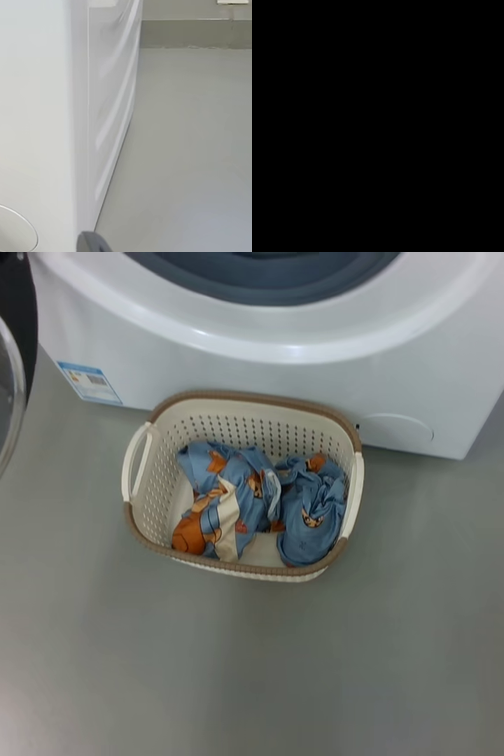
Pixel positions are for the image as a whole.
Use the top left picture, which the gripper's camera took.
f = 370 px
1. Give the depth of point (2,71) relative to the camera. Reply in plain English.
I'd say 31.9 cm.
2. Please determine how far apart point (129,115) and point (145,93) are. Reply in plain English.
Somewhere around 18.3 cm.
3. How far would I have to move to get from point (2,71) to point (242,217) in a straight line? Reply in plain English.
Around 42.8 cm.
